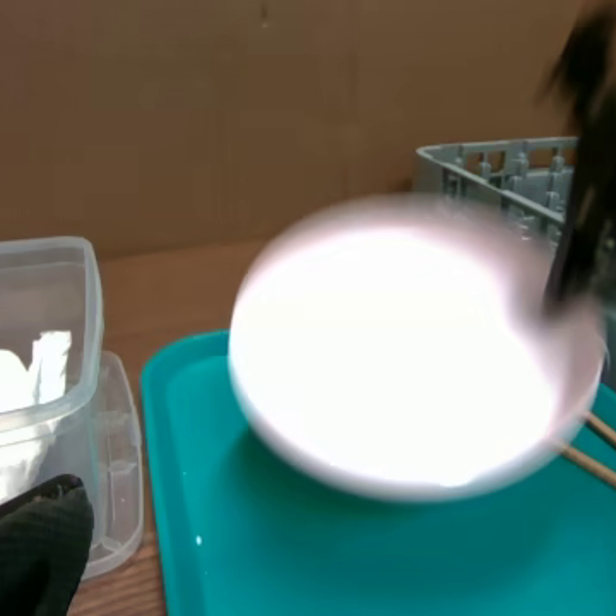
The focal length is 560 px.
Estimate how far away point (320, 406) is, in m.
0.252
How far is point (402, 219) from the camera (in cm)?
34.5
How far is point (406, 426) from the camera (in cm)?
24.6
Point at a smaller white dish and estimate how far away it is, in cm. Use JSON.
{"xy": [416, 390], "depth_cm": 26.1}
